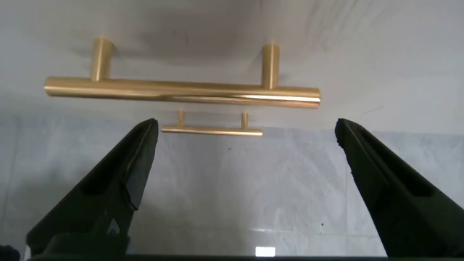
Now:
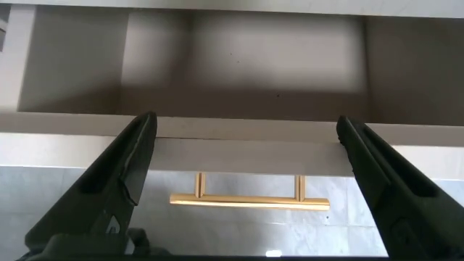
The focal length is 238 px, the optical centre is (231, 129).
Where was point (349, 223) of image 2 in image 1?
[348, 232]
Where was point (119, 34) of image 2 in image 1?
out of view
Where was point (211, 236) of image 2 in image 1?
[185, 245]
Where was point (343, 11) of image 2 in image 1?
out of view
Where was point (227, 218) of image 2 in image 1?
[204, 224]
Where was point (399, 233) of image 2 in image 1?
on the gripper
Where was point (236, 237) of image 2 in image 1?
[215, 246]
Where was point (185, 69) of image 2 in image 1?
hidden
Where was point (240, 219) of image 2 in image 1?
[219, 225]
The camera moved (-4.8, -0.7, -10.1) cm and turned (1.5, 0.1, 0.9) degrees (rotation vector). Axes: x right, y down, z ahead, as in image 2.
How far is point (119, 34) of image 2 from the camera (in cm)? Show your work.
Same point in image 1: out of view, so can't triangulate
Depth ≈ 29.5 cm
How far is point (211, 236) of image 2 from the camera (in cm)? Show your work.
Same point in image 1: (185, 245)
Lens distortion: small
Corrected for the turn = (185, 245) rotated by (-1.5, -0.1, -0.9) degrees = (186, 254)
Parallax in x = 186 − 211 = -25 px
Pixels from centre = 186 − 231 = -45 px
Depth = (focal length × move right − pixels from centre × move ahead) ÷ parallax = (238 × (-4.8) − (-45) × (-10.1)) ÷ (-25) = (-1142.4 − 454.5) ÷ (-25) = -1596.9 ÷ (-25) = 63.9 cm
